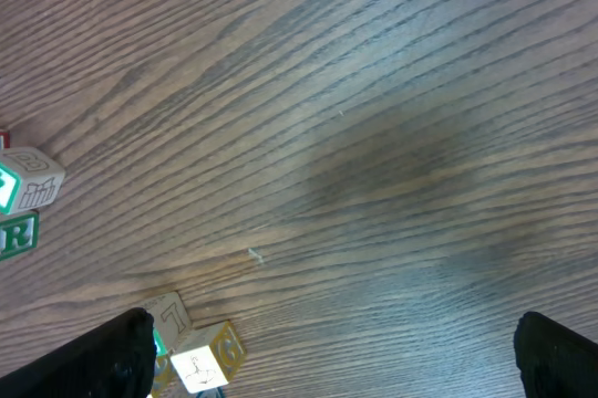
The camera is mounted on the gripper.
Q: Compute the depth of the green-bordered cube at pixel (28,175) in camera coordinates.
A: 21.7 cm
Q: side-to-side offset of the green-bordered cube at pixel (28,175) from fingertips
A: 19.3 cm left
